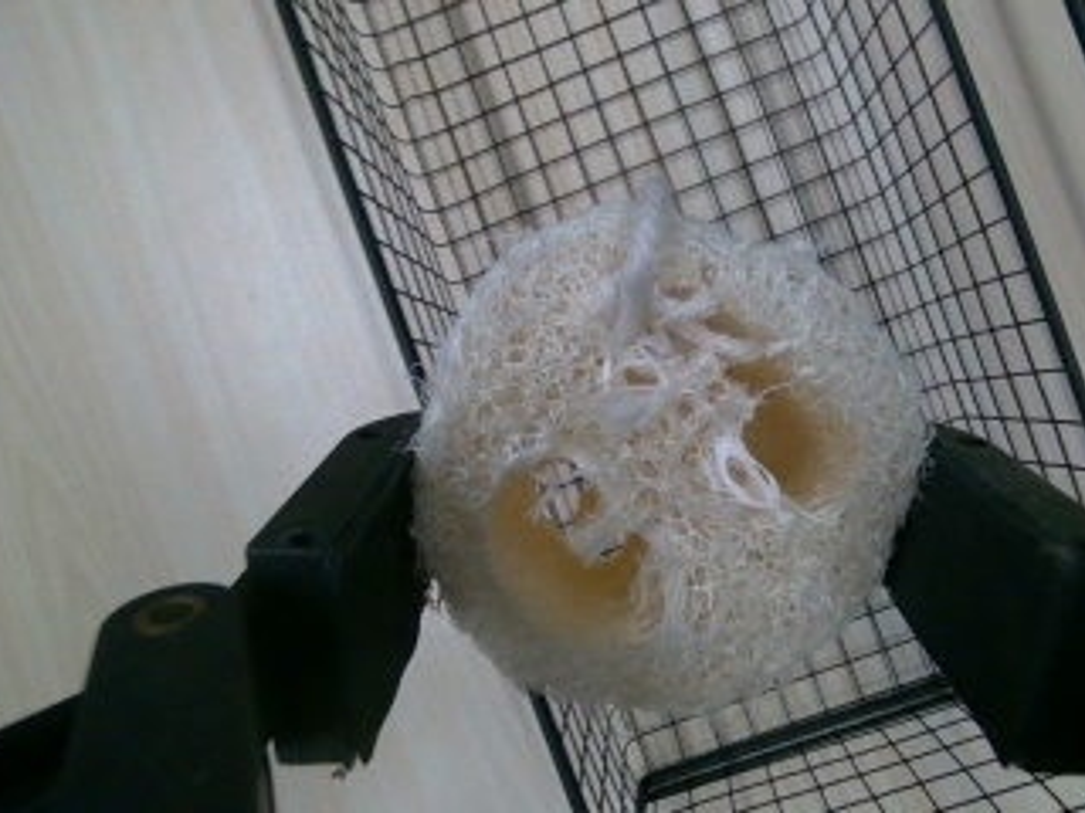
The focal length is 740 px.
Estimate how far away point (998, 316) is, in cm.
24.5
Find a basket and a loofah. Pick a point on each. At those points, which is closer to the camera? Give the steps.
Basket: at (503, 110), depth ≈ 25.5 cm
Loofah: at (673, 435), depth ≈ 7.0 cm
Comparison: 7.0 < 25.5
Answer: loofah
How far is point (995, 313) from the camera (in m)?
0.245
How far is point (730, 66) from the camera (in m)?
0.250
